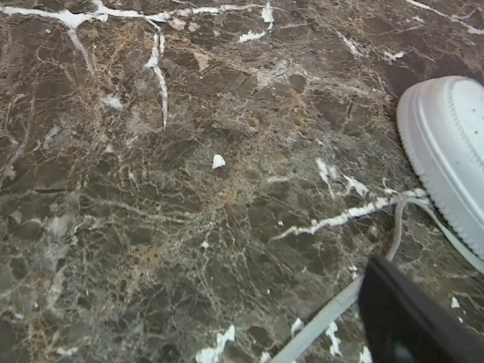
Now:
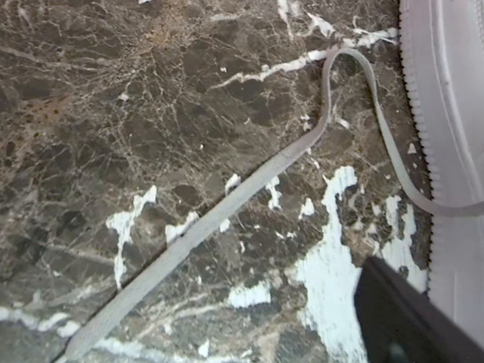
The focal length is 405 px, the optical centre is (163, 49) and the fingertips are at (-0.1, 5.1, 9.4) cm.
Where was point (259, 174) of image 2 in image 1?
[319, 319]
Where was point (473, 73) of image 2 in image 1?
out of view
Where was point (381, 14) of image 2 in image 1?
[406, 176]
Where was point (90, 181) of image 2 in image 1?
[182, 318]
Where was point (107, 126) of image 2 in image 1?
[193, 269]
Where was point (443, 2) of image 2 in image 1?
[451, 165]
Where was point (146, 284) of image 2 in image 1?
out of view
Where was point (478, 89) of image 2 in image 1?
out of view
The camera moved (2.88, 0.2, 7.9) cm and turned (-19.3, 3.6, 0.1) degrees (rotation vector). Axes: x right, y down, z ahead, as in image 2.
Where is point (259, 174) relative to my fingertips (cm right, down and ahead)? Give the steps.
Match in image 1: (319, 319)
Lens distortion: small, but non-square pixels can throw off triangulation
Estimated depth ≈ 21.0 cm
Right of the camera ≈ 5.0 cm
Down from the camera ≈ 6.1 cm
Offset = (right, down, depth) - fingertips = (5.0, 6.1, 21.0) - (-0.1, 5.1, 9.4) = (5.1, 1.0, 11.6) cm
Would closing now pinch that exact spot? no
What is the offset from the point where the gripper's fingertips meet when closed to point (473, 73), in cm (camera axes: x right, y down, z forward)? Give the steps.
Match in image 1: out of view, so can't triangulate
Estimated depth ≈ 22.5 cm
Right of the camera ≈ 17.3 cm
Down from the camera ≈ 1.2 cm
Offset = (right, down, depth) - fingertips = (17.3, 1.2, 22.5) - (-0.1, 5.1, 9.4) = (17.4, -3.9, 13.1) cm
Would closing now pinch that exact spot? no
